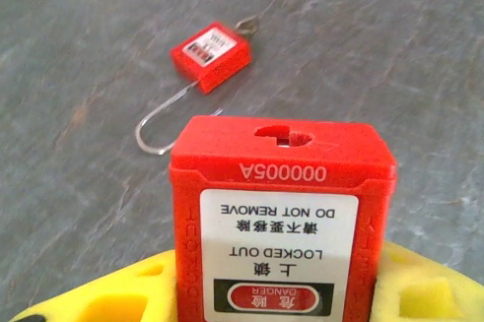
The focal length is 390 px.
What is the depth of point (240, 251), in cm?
7.1
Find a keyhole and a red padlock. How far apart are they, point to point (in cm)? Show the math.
Keyhole: pixel (287, 138), depth ≈ 7.9 cm
Red padlock: pixel (282, 199), depth ≈ 6.8 cm
Difference across the image ≈ 1.0 cm
Depth difference = 7.9 - 6.8 = 1.1 cm
Distance = sqrt(difference across the image^2 + depth difference^2) = sqrt(1.0^2 + 1.1^2) = 1.5 cm
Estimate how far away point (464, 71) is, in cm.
28.0
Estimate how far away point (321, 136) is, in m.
0.077
